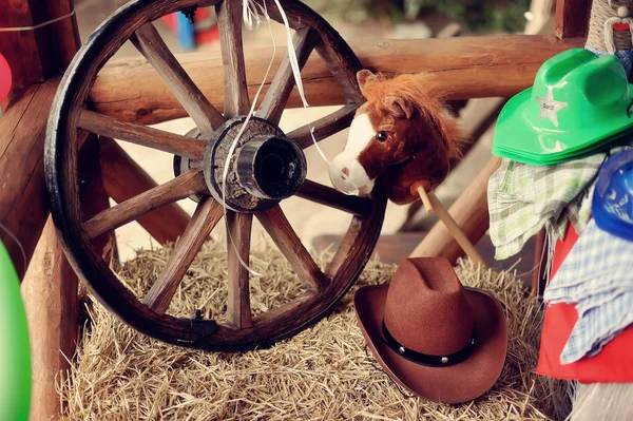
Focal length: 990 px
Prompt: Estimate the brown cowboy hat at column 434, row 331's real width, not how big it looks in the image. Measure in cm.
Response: 28.8 cm

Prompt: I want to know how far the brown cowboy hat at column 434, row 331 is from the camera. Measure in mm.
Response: 1776 mm

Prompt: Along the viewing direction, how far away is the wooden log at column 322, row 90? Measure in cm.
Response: 205.4 cm

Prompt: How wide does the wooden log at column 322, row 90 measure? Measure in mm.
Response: 127 mm

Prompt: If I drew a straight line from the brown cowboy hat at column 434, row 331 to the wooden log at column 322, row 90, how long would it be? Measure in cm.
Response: 58.0 cm

